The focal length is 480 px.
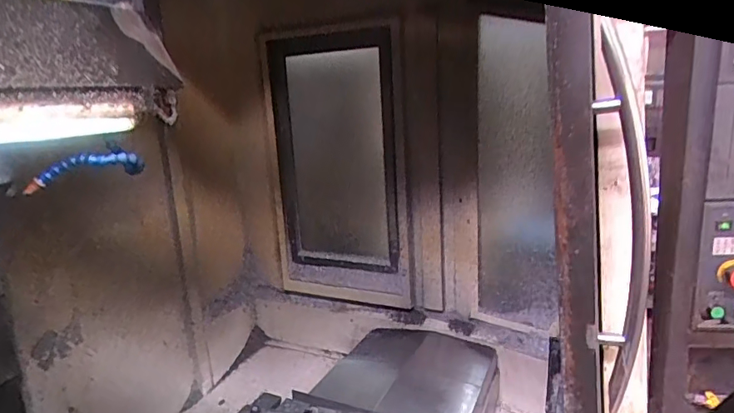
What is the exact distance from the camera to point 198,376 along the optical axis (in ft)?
7.261

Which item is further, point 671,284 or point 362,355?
point 362,355

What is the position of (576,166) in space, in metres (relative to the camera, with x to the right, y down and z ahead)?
(0.370, -0.070, 0.844)

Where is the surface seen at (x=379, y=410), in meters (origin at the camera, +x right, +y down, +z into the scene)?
(0.036, 0.612, 1.436)

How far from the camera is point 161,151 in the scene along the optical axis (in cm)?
207.5

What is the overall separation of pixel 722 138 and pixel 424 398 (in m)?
1.124

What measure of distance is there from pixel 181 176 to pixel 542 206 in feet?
5.071

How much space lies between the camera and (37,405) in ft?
5.138

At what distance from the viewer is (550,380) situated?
1.610 metres

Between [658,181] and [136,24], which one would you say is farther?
[658,181]

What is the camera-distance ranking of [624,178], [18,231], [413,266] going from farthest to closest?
[413,266] → [18,231] → [624,178]

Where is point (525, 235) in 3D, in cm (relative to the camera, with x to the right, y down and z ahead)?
(58.8, 10.7, 177.3)

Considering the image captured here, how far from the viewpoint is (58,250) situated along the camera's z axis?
1633 mm

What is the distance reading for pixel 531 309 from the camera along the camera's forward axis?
172.0 centimetres

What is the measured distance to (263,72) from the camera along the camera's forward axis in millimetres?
2288

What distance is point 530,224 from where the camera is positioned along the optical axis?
1.753 metres

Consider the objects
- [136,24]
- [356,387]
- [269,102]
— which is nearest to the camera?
[136,24]

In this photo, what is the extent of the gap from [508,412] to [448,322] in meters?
0.409

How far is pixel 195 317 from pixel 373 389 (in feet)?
3.157

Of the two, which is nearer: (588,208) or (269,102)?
(588,208)

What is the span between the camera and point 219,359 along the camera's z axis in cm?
231.7

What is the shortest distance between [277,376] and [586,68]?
80.15 inches

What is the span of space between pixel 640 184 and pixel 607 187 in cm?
8.0
